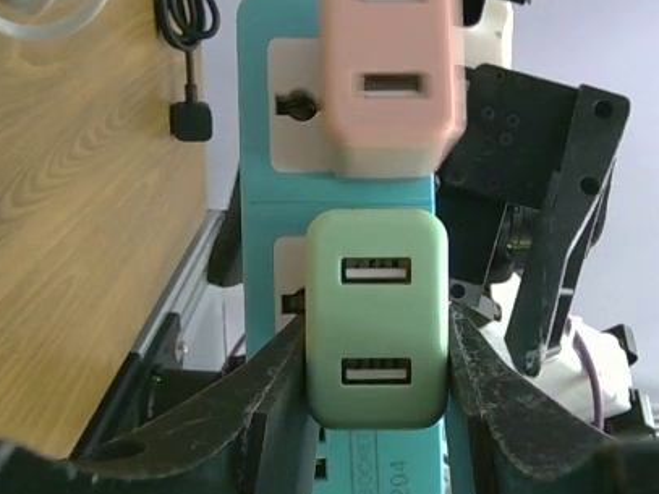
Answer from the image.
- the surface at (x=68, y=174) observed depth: 16.2 inches
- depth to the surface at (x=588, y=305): 33.9 inches
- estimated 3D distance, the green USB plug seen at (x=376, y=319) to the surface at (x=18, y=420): 12.9 inches
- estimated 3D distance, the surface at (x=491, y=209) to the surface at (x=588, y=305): 27.4 inches
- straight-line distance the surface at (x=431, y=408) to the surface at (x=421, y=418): 0.1 inches
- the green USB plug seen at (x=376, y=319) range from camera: 4.4 inches
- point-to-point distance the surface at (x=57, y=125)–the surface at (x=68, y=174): 1.3 inches
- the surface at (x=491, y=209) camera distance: 9.6 inches
